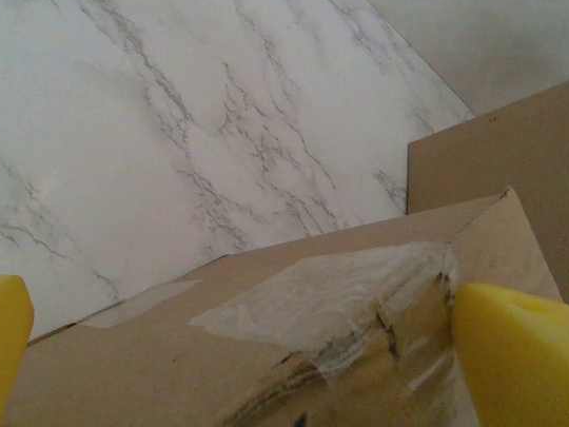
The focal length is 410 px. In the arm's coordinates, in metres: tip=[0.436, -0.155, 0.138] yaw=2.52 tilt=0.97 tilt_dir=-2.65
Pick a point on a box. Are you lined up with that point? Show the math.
Box: pixel (150, 369)
Where the gripper would land if it went straight down: (94, 301)
Gap right in the picture ~ -0.012 m, ignoring height (the point only appears right of the landing spot because of the viewpoint)
Gap up in the picture ~ -0.016 m
Picture right, in the arm's axes = (cos(yaw), sin(yaw)) = (cos(2.52), sin(2.52)) = (-0.813, 0.582)
Picture up, in the arm's axes = (-sin(yaw), cos(yaw)) = (-0.582, -0.813)
Move = gap right * picture right + gap up * picture up = -0.012 * (-0.813, 0.582) + (-0.016) * (-0.582, -0.813) = (0.019, 0.006) m
New position = tip + move = (0.436, -0.155) + (0.019, 0.006) = (0.455, -0.149) m
Length of the move = sqrt(0.019**2 + 0.006**2) = 0.01992 m
Lined up (within 0.02 m)? 0.01992 < 0.02, so yes
